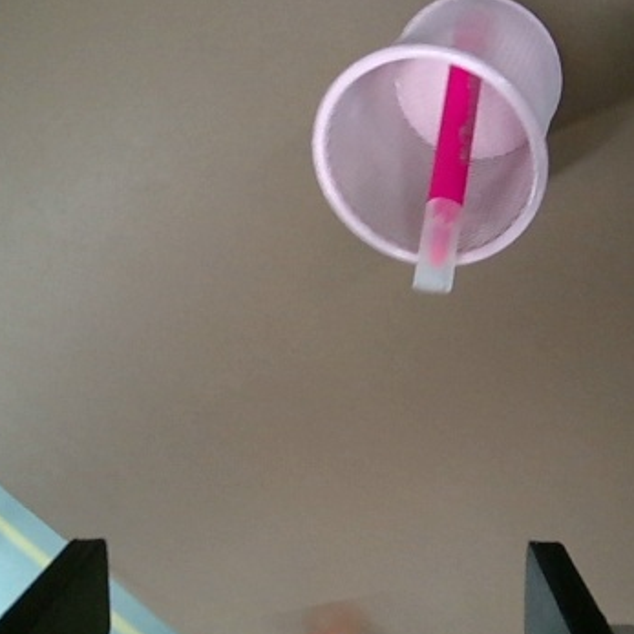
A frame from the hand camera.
Q1. Quick one: fingertip distance to the pink marker? Roughly is fine. Use a full sentence.
A1. The pink marker is located 18 centimeters from the end effector's fingertips.

